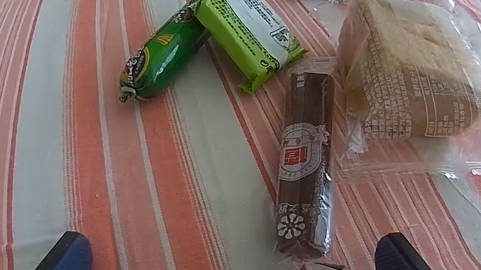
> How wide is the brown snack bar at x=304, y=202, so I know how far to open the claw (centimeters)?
My estimate is 1.9 cm.
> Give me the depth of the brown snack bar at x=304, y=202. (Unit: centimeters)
About 11.3 cm.
